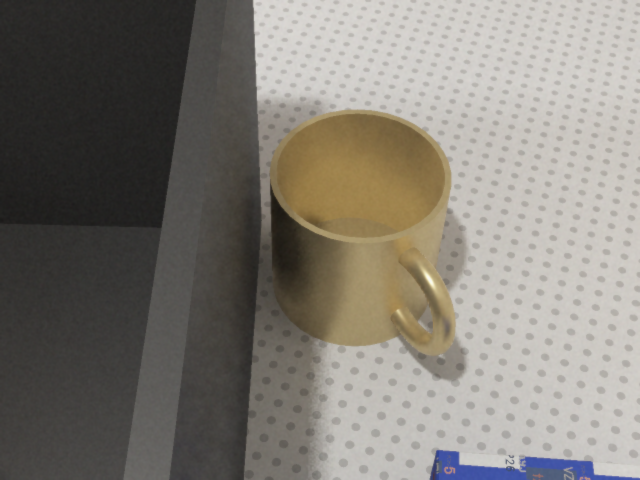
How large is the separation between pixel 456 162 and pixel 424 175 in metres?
0.09

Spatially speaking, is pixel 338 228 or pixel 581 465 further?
pixel 338 228

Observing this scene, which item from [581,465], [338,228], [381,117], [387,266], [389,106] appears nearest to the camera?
[581,465]

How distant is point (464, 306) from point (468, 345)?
23mm

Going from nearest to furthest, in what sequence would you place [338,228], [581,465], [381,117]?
1. [581,465]
2. [381,117]
3. [338,228]

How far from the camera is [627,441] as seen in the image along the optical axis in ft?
1.49

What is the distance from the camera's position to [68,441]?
17.49 inches

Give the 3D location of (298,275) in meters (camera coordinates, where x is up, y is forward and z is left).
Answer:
(-0.016, 0.456, 0.010)

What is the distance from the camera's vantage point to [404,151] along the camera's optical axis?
47.9 centimetres

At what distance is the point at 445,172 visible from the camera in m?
0.45

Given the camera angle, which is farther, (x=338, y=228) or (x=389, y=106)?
(x=389, y=106)

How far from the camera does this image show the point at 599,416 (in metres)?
0.46

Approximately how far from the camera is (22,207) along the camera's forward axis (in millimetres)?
513

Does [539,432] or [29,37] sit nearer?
[29,37]

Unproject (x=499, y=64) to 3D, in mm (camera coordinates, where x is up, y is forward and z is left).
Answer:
(110, 617, -112)

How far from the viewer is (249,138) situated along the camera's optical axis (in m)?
0.42

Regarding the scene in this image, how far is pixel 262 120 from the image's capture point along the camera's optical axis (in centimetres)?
58.1

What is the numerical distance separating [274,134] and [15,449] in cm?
23.1

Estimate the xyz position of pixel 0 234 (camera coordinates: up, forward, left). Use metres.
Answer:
(0.003, 0.518, 0.168)

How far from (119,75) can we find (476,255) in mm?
206

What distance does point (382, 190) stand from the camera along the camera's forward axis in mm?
508

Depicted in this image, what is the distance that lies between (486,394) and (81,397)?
19.0 centimetres

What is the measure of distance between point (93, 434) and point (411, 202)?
191 mm
